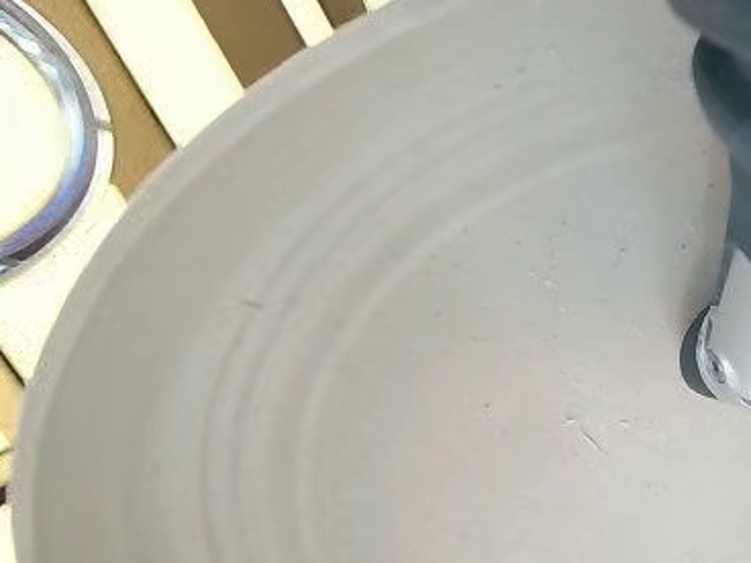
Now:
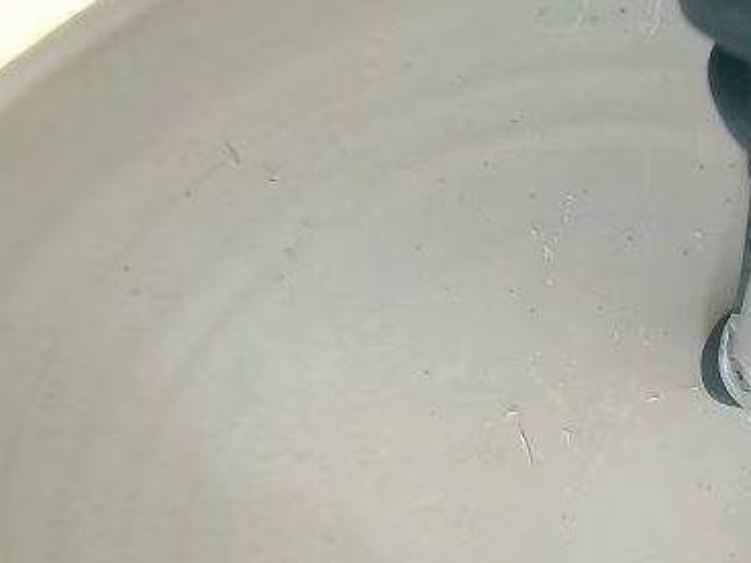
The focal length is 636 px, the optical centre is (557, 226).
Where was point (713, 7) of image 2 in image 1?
on the gripper
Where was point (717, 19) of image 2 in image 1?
on the gripper
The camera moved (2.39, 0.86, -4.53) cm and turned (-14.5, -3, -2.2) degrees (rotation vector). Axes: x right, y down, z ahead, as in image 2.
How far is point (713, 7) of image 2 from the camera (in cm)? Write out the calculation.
Same point in image 1: it moves with the camera, so can't triangulate
Depth: about 7.2 cm
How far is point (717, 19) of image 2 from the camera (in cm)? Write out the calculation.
Same point in image 1: it moves with the camera, so can't triangulate
Depth: about 7.1 cm
